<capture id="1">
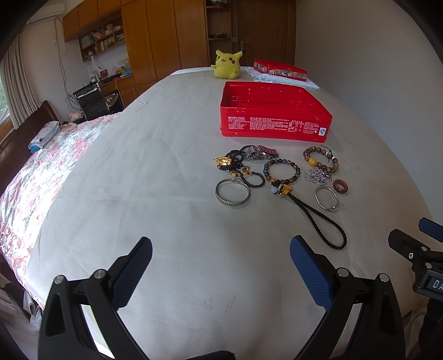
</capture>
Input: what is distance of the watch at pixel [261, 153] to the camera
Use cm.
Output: 28.9 cm.
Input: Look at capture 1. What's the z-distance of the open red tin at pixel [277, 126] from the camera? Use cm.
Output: 32.1 cm.
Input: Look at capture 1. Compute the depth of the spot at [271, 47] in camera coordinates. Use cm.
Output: 188.1 cm.
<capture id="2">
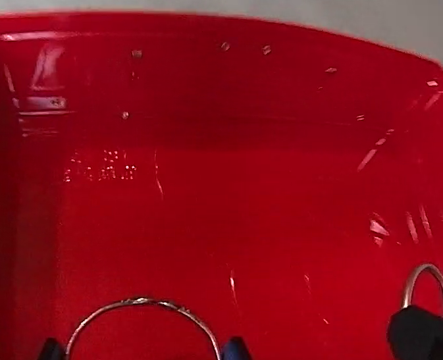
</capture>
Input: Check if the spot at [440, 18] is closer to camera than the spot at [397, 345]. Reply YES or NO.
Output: NO.
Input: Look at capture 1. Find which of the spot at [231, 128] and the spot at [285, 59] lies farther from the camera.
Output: The spot at [285, 59].
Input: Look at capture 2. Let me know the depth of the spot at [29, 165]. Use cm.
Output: 17.8 cm.
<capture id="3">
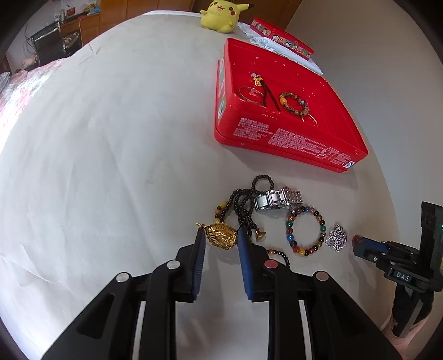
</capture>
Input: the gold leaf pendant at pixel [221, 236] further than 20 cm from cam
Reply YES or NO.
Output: NO.
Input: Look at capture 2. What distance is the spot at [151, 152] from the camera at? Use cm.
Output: 20.0 cm.
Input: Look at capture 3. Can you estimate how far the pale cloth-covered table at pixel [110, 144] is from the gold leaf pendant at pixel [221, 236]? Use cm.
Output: 15.2 cm.
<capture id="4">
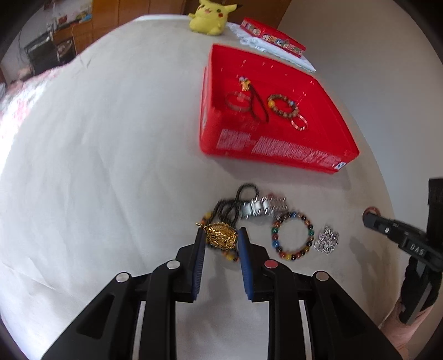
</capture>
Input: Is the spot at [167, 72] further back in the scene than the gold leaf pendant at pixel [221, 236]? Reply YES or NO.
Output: YES.
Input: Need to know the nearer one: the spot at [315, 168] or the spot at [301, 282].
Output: The spot at [301, 282].
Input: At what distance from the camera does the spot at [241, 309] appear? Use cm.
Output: 14.1 cm.
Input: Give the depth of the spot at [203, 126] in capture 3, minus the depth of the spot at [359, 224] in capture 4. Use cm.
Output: -3.8 cm.
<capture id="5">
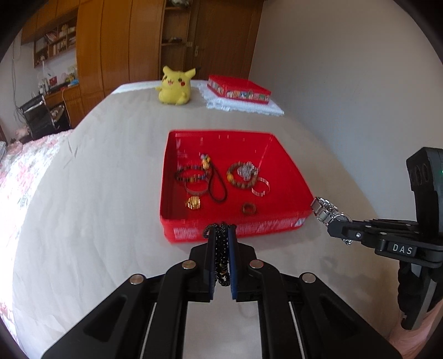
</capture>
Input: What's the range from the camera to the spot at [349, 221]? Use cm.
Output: 14.4 cm.
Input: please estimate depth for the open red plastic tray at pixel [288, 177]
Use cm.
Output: 34.5 cm.
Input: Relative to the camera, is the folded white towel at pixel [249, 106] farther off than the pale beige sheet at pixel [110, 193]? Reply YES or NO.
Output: YES.
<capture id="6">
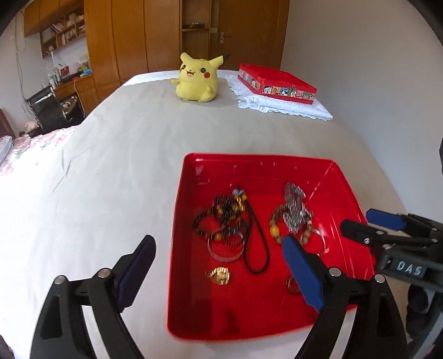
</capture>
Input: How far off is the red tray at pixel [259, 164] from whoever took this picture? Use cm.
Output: 26.7 cm.
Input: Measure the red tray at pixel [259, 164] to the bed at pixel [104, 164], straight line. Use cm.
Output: 30.8 cm.
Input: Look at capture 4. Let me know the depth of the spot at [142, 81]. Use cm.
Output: 23.4 cm.
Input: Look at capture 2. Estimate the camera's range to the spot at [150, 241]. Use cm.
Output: 17.5 cm.
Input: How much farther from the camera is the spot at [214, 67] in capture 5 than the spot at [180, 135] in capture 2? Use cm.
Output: 189.4 cm.
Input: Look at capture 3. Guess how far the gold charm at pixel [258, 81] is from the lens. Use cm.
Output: 28.1 cm.
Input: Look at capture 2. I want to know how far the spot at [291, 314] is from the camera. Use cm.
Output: 17.6 cm.
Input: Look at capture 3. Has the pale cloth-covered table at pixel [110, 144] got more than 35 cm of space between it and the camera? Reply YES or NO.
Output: NO.
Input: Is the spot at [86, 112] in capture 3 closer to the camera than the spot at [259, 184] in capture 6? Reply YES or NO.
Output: YES.
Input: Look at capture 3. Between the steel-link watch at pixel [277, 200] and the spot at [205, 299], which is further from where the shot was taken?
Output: The steel-link watch at pixel [277, 200].
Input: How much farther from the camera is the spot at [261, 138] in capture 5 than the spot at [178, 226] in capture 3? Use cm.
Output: 25.4 cm.
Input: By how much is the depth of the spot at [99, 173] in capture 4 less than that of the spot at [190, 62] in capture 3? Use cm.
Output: 10.3 cm.
